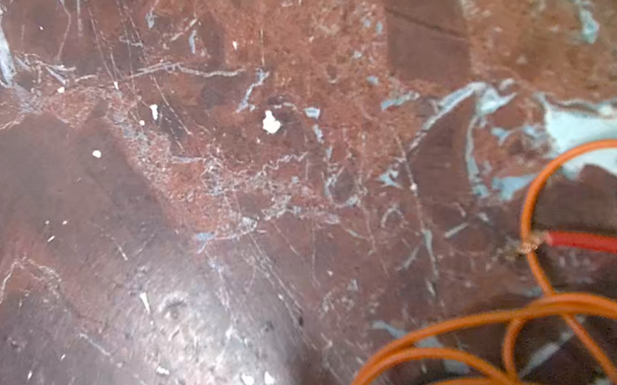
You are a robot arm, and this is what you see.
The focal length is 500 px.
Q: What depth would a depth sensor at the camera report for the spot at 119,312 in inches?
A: approx. 6.0 in
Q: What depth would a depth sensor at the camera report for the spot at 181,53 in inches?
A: approx. 6.2 in
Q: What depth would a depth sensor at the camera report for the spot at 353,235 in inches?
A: approx. 5.2 in
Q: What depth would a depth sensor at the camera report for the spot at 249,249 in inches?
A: approx. 5.5 in
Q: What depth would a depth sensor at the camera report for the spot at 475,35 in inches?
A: approx. 5.0 in
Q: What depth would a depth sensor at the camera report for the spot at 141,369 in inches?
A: approx. 5.8 in
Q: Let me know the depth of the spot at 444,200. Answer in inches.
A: approx. 4.9 in
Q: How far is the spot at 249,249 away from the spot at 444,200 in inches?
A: approx. 2.1 in
